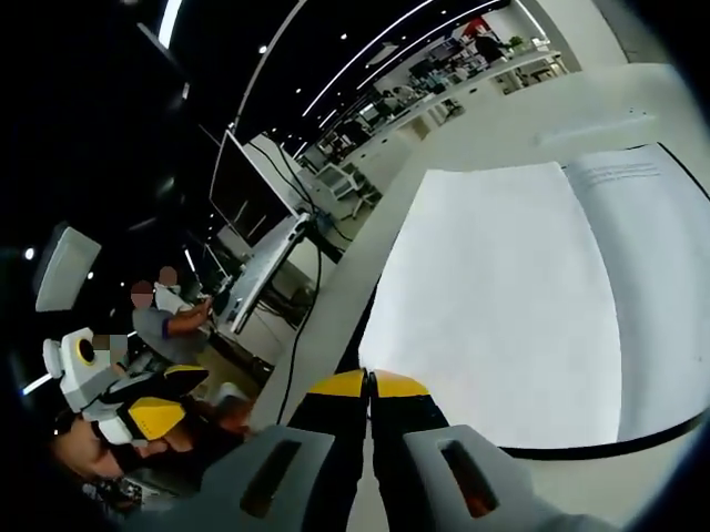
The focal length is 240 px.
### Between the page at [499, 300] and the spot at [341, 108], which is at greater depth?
The spot at [341, 108]

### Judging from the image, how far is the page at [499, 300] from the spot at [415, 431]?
14.4 centimetres

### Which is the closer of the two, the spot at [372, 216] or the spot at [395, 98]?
The spot at [372, 216]

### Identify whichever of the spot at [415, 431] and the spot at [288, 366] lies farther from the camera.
The spot at [288, 366]

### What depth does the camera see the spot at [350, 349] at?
28.9 centimetres

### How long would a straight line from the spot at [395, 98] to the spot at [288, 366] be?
577.9 centimetres

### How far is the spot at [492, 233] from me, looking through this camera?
20.5 centimetres

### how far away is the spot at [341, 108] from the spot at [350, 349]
566.1 centimetres

